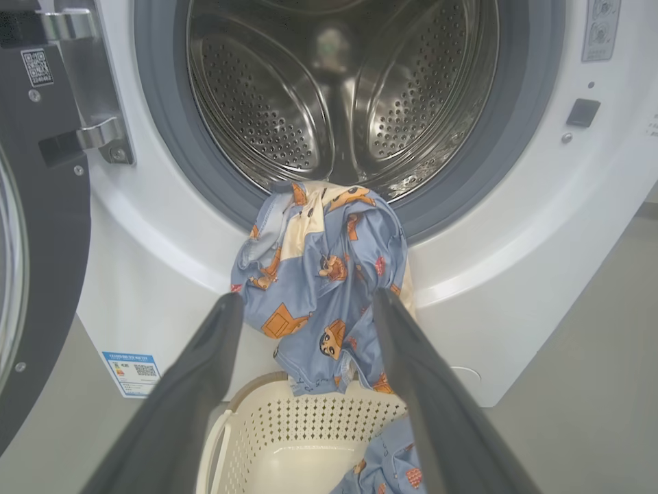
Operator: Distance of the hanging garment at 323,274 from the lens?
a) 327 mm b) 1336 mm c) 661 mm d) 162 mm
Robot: a
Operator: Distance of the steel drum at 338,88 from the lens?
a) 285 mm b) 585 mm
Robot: b
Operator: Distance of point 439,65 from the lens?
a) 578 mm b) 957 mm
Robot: a
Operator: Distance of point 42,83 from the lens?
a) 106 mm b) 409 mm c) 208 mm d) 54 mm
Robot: c
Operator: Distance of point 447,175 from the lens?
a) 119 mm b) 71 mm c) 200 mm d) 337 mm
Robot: d
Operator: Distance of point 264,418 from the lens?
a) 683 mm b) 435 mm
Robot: b
